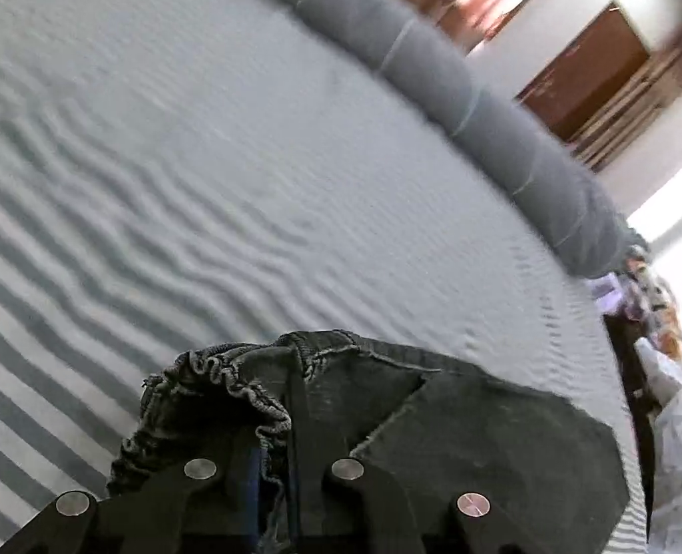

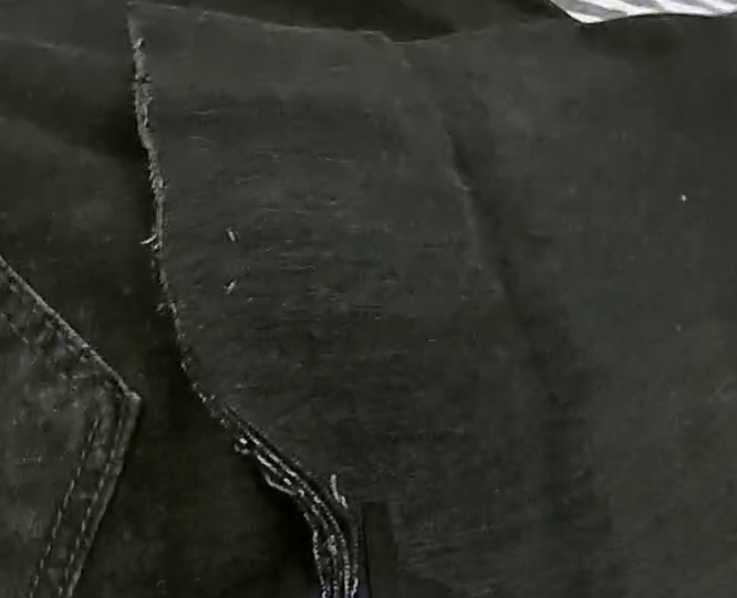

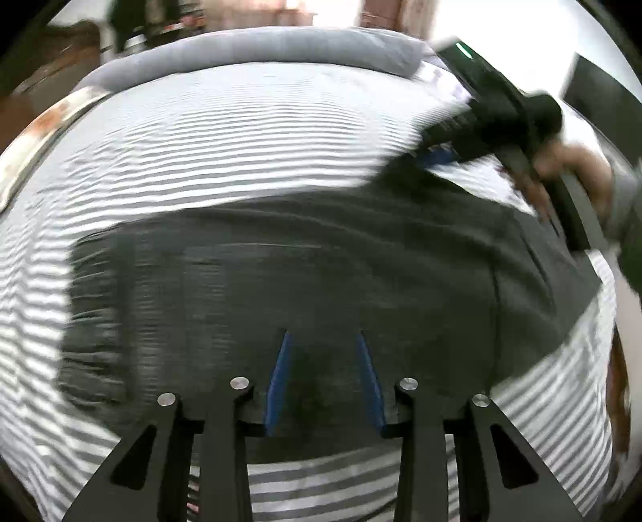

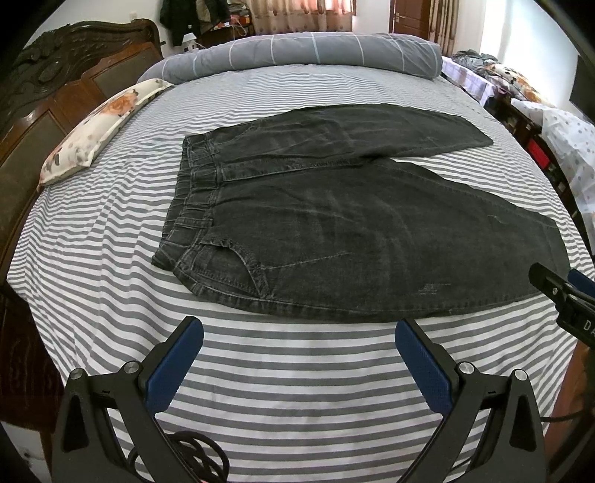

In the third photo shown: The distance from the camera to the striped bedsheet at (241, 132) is 260 mm.
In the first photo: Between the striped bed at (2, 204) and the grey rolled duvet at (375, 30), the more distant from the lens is the grey rolled duvet.
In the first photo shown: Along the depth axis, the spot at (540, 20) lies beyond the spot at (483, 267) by 2022 mm.
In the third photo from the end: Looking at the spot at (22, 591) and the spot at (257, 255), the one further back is the spot at (257, 255).
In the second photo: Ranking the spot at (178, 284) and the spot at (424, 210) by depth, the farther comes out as the spot at (424, 210).
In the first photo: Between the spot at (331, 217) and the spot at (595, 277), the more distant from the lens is the spot at (595, 277).
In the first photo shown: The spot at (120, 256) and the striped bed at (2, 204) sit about 61 mm from each other.
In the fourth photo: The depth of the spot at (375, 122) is 390 mm.
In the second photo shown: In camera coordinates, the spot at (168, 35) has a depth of 152 mm.
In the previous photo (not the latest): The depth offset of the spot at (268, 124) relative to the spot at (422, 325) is 136 mm.
